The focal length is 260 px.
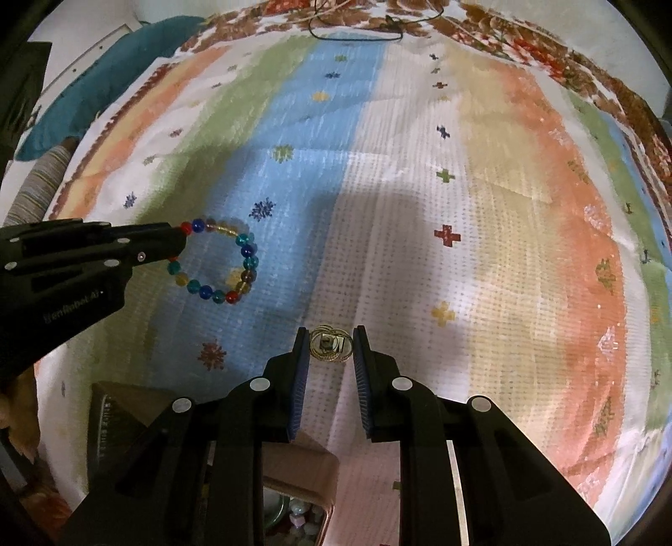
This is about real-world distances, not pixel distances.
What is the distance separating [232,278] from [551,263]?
249mm

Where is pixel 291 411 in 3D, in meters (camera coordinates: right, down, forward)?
(-0.013, 0.042, 0.070)

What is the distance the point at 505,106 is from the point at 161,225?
1.310ft

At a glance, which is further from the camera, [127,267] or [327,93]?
[327,93]

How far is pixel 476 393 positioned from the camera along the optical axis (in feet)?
0.424

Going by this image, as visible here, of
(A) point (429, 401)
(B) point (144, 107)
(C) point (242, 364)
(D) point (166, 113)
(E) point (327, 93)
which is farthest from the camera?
(B) point (144, 107)

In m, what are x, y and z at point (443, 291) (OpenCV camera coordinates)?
(0.069, 0.011, 0.155)

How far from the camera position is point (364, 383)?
0.274 ft

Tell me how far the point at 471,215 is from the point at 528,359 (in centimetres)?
11.4

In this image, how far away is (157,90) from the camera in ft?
1.136

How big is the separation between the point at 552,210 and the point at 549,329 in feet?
0.370

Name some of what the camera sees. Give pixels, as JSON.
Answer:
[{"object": "teal cushion", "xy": [105, 92]}, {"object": "ring", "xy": [330, 345]}]

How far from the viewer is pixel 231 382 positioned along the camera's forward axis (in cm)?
14.9

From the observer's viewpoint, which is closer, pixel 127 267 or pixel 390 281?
pixel 127 267

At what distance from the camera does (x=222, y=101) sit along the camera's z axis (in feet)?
0.886

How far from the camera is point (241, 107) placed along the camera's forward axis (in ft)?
0.842

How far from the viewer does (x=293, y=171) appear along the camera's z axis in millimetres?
204

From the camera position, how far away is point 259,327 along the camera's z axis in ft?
0.529
